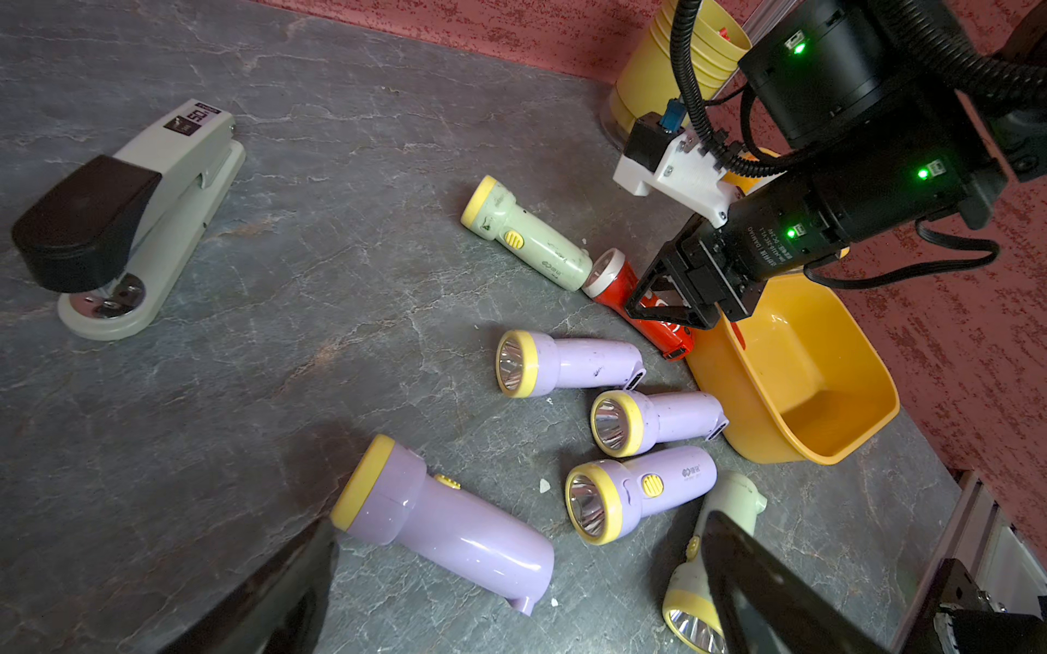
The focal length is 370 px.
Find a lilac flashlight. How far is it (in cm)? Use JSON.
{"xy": [409, 507], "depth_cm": 18.2}
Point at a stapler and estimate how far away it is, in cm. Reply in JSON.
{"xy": [107, 237], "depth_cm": 16.6}
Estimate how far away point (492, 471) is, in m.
0.247
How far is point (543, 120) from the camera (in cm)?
46.6
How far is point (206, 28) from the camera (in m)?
0.310
